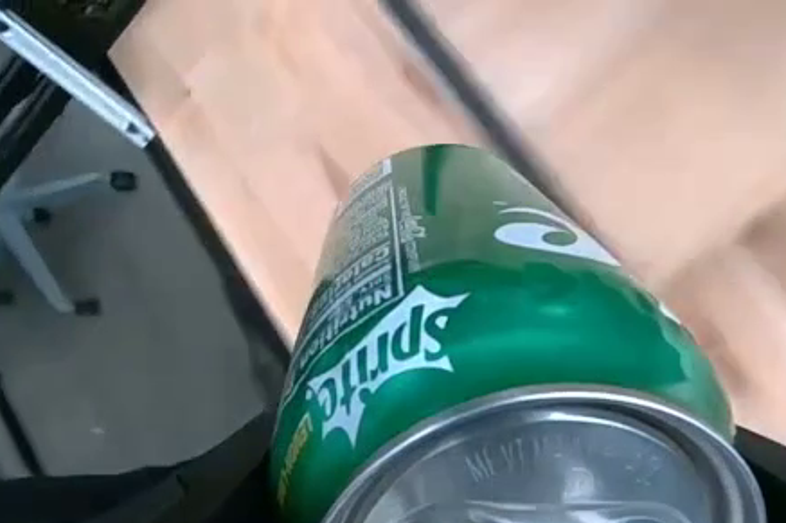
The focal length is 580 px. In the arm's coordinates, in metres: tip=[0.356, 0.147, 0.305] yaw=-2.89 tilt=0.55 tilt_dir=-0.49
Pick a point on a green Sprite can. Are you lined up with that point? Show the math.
Green Sprite can: at (488, 342)
Spot straight below the gripper: (502, 422)
Gap right in the picture ≈ 0.013 m, ignoring height (the point only appears left of the landing spot because of the viewpoint)
Gap up in the picture ≈ 0.016 m
Picture right, in the arm's axes = (cos(yaw), sin(yaw)) = (cos(-2.89), sin(-2.89)) = (-0.969, -0.249)
Picture up, in the arm's axes = (-sin(yaw), cos(yaw)) = (0.249, -0.969)
Move = gap right × picture right + gap up × picture up = 0.013 × (-0.969, -0.249) + 0.016 × (0.249, -0.969) = (-0.009, -0.019) m
Goal = tip + move = (0.356, 0.147) + (-0.009, -0.019) = (0.347, 0.128) m
Length of the move = √((-0.009)² + (-0.019)²) = 0.021 m
Lined up (within 0.02 m)? 0.021 ≥ 0.02, so no
